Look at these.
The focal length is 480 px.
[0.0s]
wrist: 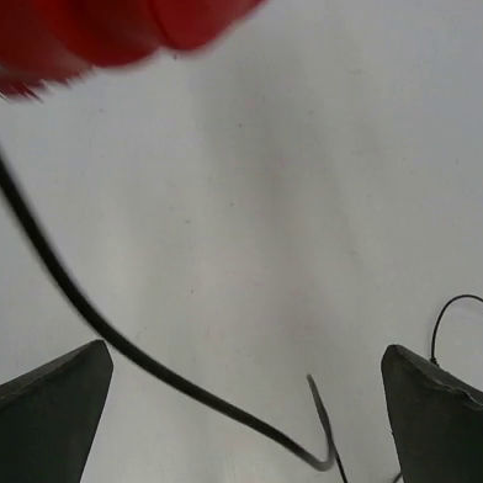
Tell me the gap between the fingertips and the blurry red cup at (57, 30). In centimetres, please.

9.8

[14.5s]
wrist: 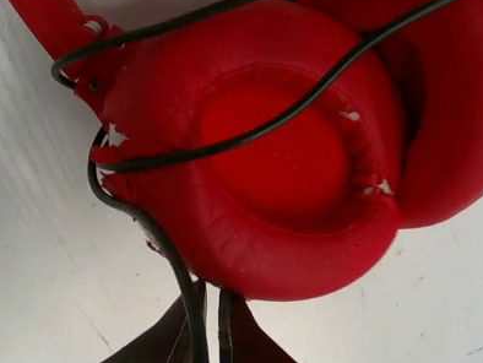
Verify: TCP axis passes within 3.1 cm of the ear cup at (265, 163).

no

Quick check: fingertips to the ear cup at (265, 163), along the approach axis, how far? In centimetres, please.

0.7

